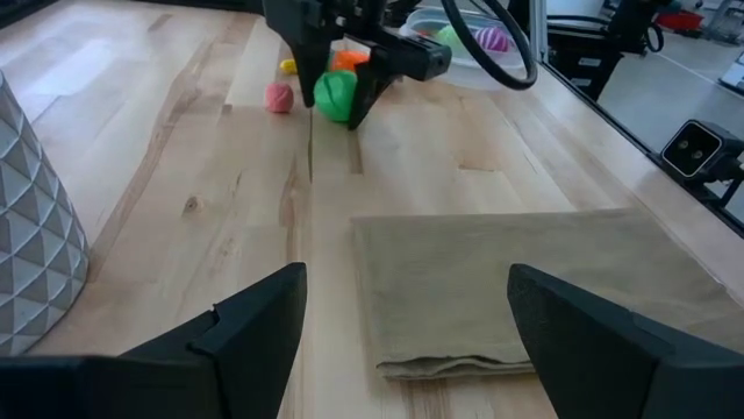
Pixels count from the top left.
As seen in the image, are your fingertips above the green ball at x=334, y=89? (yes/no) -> No.
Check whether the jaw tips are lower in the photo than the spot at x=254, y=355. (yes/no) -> No.
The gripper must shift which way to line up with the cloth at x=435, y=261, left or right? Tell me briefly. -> The cloth at x=435, y=261 is positioned to the gripper's right.
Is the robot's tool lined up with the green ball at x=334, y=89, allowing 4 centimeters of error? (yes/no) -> no
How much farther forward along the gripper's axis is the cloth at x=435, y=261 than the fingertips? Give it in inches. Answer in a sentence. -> Looking down the gripper's axis, the fingertips are behind the cloth at x=435, y=261 by 4.9 inches.
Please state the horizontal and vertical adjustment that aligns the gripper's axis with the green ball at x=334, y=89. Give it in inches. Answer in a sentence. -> It's 1.9 inches left and 1.8 inches up in the gripper's frame.
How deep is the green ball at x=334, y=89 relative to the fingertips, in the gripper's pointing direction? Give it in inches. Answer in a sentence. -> Along the gripper's pointing direction, the green ball at x=334, y=89 lies ahead of the fingertips by 10.5 inches.
